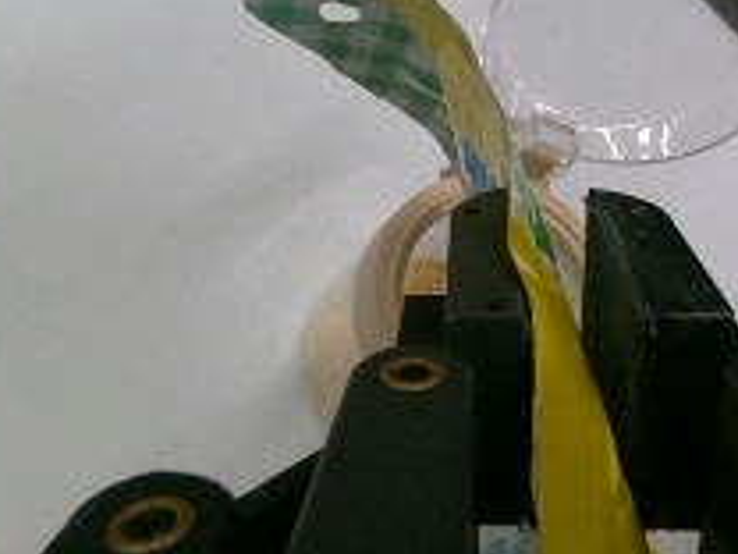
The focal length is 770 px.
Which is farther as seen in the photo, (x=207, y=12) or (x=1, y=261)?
(x=207, y=12)

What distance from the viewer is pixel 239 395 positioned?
28.1cm

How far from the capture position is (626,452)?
0.082 metres

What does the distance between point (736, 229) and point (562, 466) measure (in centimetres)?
33.6

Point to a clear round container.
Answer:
(647,23)

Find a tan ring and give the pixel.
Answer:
(395, 261)

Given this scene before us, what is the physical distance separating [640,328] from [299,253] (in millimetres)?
231

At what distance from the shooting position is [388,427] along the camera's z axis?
69mm

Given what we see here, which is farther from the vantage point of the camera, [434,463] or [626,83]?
[626,83]

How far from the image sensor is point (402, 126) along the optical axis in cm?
32.8

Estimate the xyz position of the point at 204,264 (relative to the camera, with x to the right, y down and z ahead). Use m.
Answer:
(-0.059, -0.005, 0.290)

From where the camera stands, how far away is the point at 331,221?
0.308 metres

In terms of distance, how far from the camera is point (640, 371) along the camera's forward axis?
7.7 cm

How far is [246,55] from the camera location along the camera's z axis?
31.7 centimetres

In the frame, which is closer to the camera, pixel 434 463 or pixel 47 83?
pixel 434 463

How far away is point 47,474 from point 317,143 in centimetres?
15.1

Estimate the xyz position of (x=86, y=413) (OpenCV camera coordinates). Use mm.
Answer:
(-90, 44, 266)

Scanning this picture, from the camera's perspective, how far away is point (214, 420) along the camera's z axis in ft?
0.905

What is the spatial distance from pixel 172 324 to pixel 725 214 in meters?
0.267
